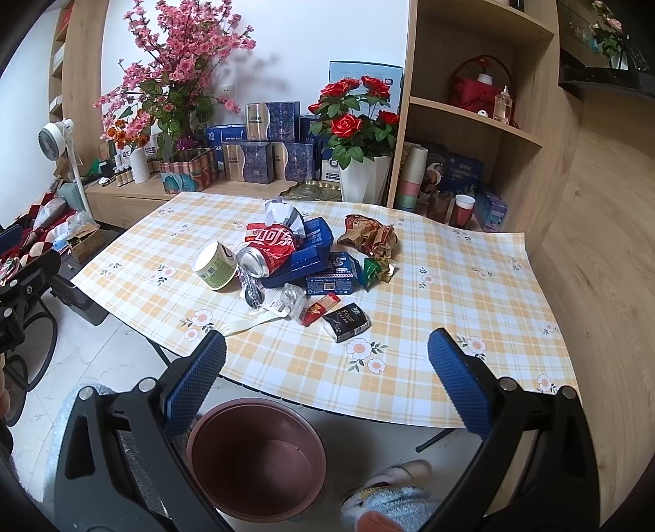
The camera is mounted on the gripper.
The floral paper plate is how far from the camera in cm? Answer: no floral paper plate visible
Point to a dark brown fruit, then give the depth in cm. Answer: dark brown fruit not visible
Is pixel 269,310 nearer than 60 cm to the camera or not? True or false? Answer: true
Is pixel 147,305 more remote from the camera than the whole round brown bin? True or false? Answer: false
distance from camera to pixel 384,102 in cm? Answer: 59.1
